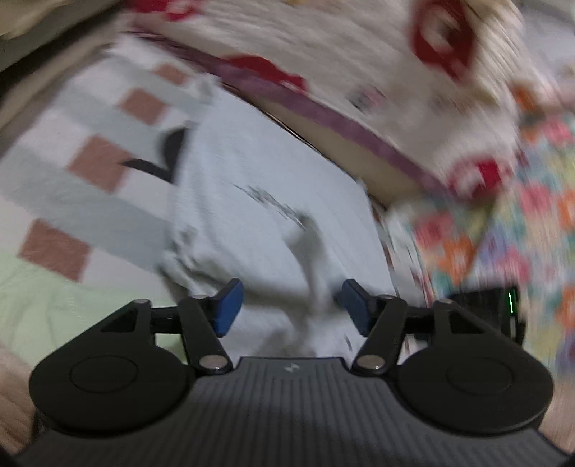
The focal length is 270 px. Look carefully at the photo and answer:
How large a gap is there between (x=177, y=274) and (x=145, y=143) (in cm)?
18.6

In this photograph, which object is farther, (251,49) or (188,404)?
(251,49)

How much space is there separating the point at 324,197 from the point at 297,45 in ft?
1.095

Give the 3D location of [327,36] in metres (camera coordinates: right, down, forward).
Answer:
(0.078, -0.389, 0.457)

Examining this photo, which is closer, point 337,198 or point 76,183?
point 76,183

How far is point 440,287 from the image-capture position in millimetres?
802

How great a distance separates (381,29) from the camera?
0.439 meters

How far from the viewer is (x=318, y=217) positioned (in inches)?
20.38

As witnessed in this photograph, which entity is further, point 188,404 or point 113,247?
point 113,247

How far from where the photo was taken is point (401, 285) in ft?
2.209

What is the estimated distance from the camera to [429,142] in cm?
65.1

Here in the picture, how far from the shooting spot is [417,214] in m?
0.829

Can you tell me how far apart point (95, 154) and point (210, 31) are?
36.6 cm

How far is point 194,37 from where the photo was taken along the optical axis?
1.420ft

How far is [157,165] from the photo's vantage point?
314mm

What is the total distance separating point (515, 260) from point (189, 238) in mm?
1005

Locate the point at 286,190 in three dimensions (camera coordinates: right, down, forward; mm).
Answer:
(-7, -60, 486)
